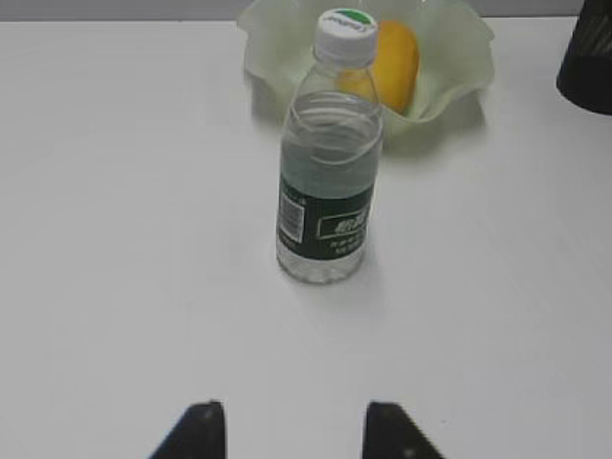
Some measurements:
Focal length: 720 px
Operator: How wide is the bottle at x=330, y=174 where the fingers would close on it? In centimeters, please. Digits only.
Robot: 5.6
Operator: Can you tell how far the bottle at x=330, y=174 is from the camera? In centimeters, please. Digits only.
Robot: 40.1
